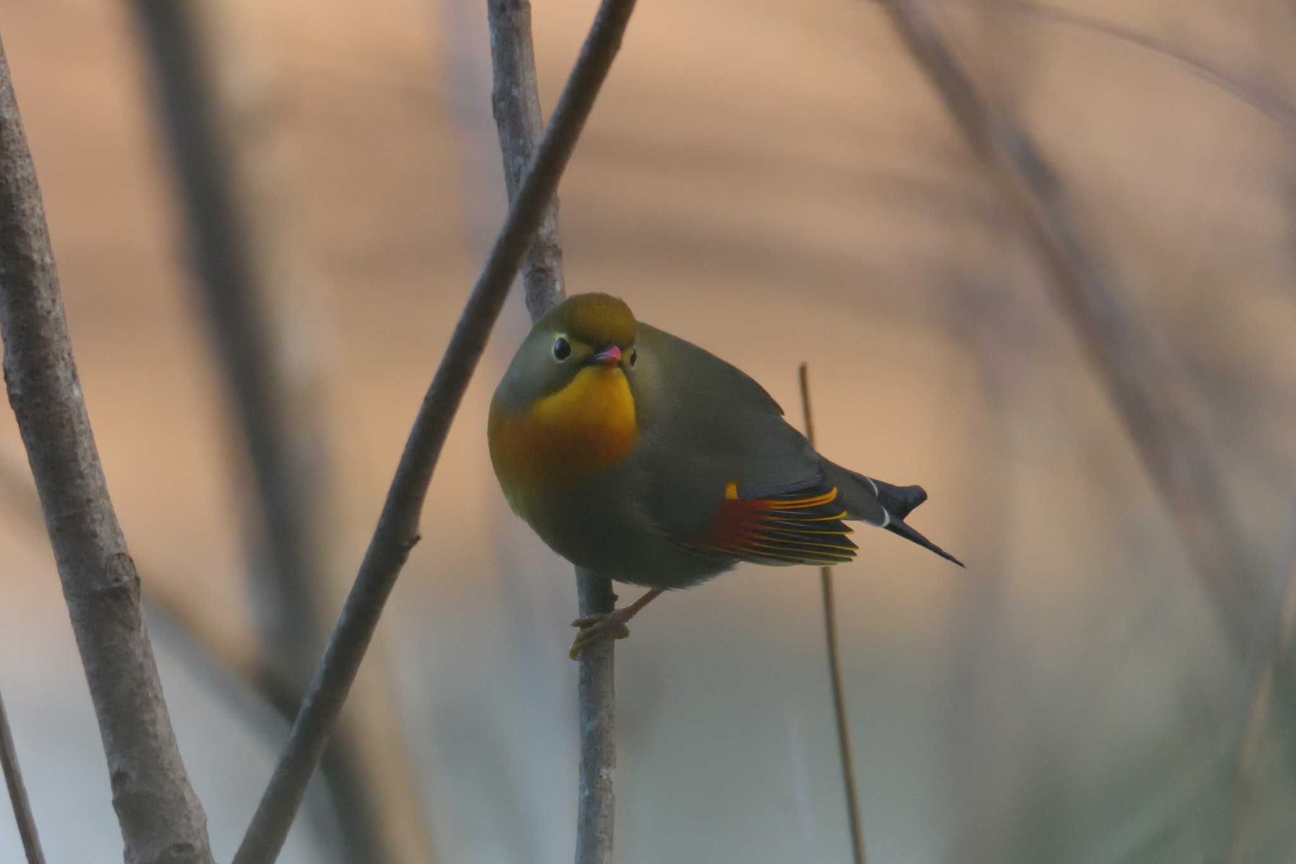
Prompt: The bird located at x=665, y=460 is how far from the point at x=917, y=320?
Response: approx 171 millimetres

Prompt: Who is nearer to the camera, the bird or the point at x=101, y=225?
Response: Going with the bird.

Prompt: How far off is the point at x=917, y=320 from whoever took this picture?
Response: Around 471 millimetres.

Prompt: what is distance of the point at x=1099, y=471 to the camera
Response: Roughly 480 millimetres from the viewpoint.

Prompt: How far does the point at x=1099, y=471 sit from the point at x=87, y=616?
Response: Close to 346 millimetres.

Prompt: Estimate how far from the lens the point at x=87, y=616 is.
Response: Roughly 237 millimetres from the viewpoint.

